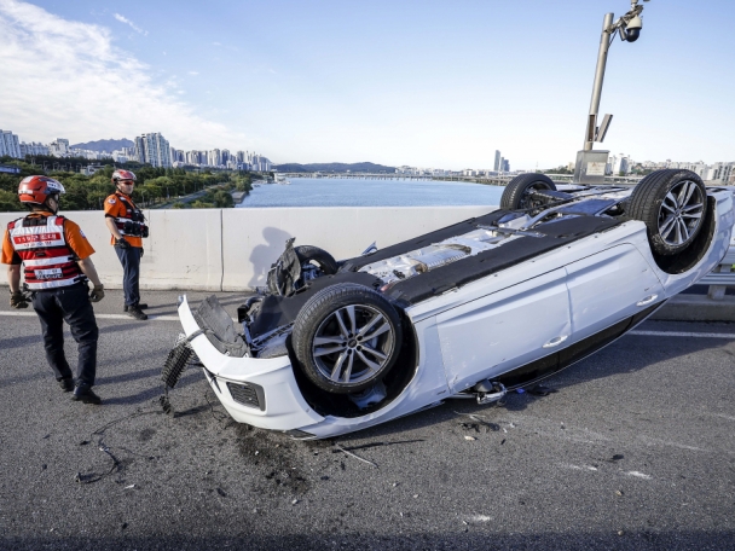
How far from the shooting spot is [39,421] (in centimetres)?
302

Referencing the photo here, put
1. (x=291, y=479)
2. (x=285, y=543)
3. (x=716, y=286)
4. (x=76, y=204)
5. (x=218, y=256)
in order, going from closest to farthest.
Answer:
(x=285, y=543)
(x=291, y=479)
(x=716, y=286)
(x=218, y=256)
(x=76, y=204)

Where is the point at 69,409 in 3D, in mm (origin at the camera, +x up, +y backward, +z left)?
(-976, -3199, 2176)

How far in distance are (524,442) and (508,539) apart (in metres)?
0.86

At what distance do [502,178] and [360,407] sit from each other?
6.54m

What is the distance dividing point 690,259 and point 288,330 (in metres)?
3.26

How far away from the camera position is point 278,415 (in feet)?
8.42

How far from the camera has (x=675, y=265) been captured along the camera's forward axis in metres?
3.57

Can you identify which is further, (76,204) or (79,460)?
(76,204)

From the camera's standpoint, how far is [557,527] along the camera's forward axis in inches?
82.7

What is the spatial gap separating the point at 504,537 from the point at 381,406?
0.99 m

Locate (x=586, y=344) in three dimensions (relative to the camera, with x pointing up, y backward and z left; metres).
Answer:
(-0.53, -3.36, -1.67)

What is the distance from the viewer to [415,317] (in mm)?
2718

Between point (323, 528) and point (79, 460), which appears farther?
point (79, 460)

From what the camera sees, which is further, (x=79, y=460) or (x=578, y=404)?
(x=578, y=404)

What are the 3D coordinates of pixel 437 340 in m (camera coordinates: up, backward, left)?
(-0.40, -2.75, -0.43)

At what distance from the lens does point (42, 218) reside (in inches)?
125

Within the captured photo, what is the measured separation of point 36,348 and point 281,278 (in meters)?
2.59

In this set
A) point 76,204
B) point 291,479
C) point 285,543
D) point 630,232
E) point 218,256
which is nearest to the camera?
point 285,543

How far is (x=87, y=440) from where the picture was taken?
9.23 feet

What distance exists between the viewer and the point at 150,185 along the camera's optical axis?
867 inches

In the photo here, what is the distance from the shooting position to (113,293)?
6246mm

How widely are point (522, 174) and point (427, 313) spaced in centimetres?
277
